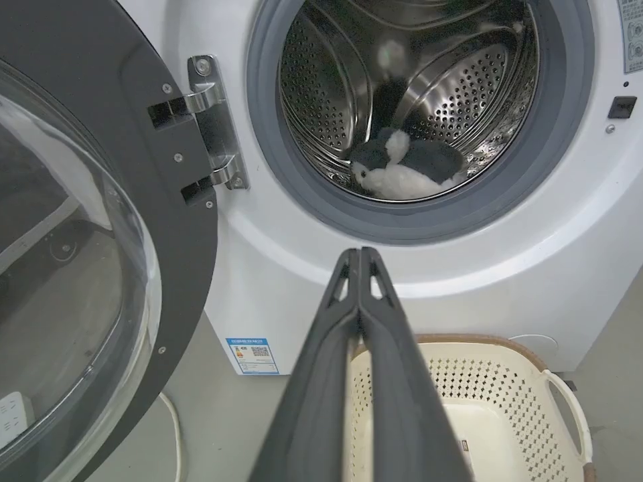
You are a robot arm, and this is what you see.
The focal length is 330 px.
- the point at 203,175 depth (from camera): 32.8 cm.
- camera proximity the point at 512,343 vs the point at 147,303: The point at 147,303.
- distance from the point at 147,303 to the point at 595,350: 74.8 cm.
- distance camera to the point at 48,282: 28.1 cm.
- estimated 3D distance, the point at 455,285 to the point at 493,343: 12.3 cm.
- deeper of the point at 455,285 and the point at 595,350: The point at 595,350.
